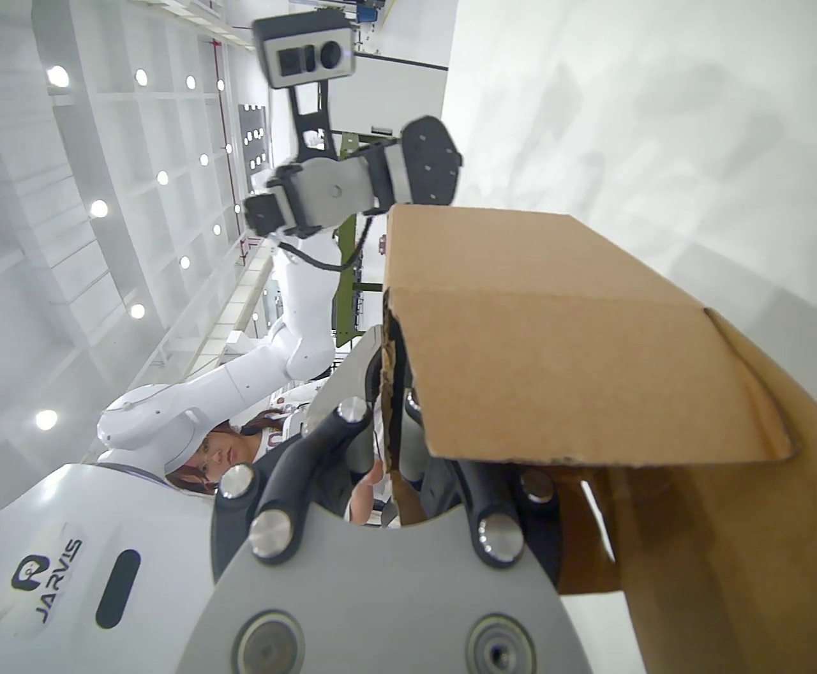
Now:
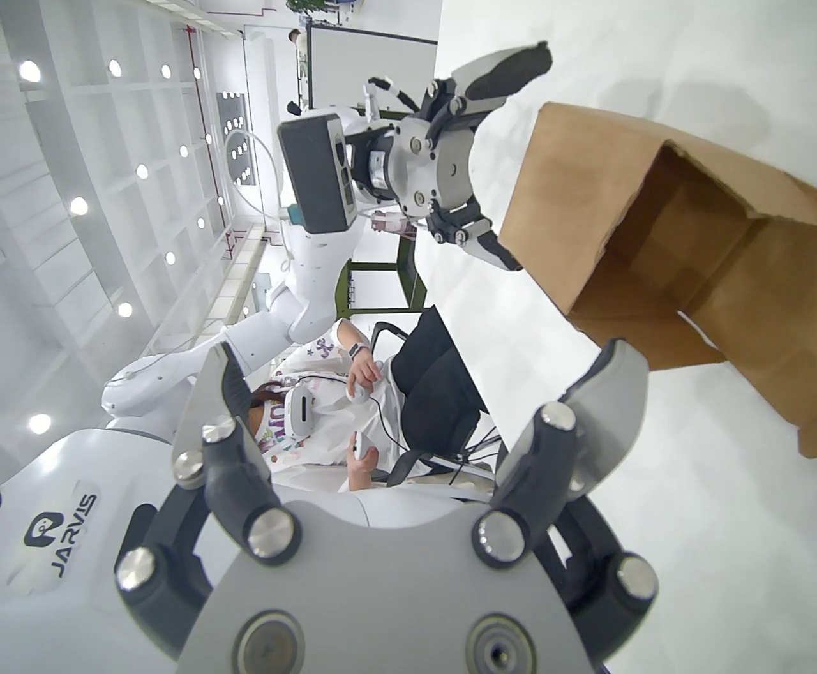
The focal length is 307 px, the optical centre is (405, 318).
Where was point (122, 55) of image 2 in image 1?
[148, 65]
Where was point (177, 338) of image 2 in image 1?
[186, 341]
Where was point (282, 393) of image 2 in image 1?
[281, 420]
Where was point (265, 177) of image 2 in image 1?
hidden
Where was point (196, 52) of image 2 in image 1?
[221, 64]
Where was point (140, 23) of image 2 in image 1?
[167, 34]
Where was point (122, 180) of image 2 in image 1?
[143, 185]
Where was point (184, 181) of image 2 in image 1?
[203, 188]
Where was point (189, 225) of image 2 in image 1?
[205, 231]
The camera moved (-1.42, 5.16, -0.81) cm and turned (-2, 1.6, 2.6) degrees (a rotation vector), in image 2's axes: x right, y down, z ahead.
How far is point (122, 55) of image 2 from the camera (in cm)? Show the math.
In image 1: (148, 65)
Lens distortion: too large to triangulate
Depth ≈ 368.8 cm
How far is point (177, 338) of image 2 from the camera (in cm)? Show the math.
In image 1: (186, 341)
Lens distortion: too large to triangulate
Depth ≈ 496.6 cm
